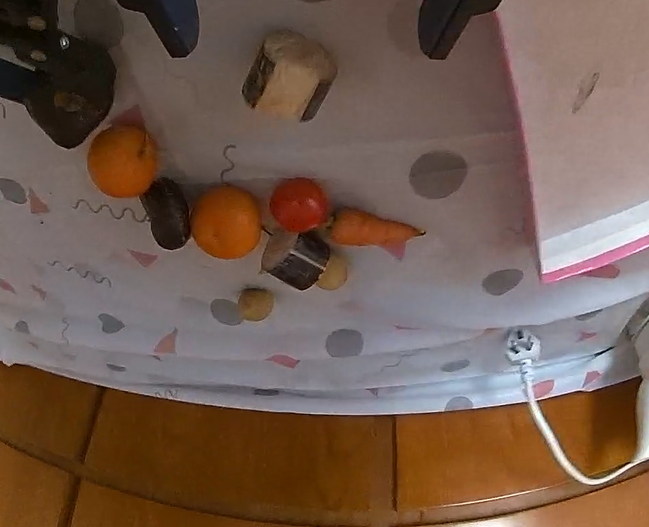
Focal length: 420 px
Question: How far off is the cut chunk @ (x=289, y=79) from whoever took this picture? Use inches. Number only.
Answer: 5.6

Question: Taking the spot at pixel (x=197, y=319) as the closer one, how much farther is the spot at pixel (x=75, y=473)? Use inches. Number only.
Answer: 3.4

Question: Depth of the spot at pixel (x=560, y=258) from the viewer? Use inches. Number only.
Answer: 9.2

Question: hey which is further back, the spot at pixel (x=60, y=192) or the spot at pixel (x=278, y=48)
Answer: spot at pixel (x=60, y=192)

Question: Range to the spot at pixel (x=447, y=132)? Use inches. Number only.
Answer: 7.3

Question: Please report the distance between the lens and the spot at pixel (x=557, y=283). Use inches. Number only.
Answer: 11.2

